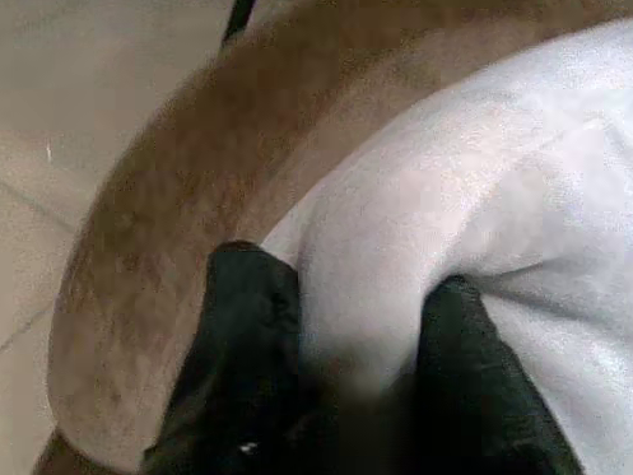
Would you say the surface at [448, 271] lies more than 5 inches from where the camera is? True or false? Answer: False
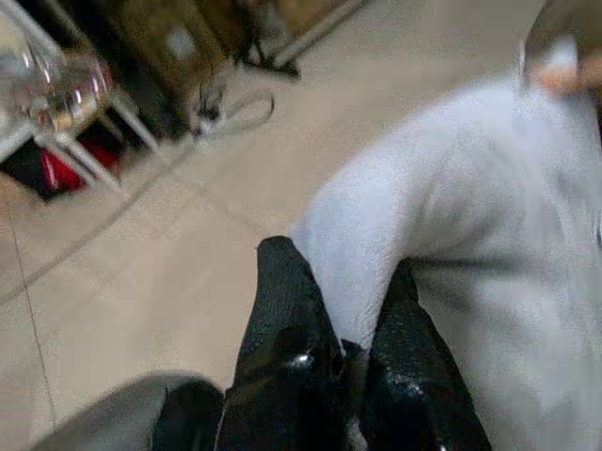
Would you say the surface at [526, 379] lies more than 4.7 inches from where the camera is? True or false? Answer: False
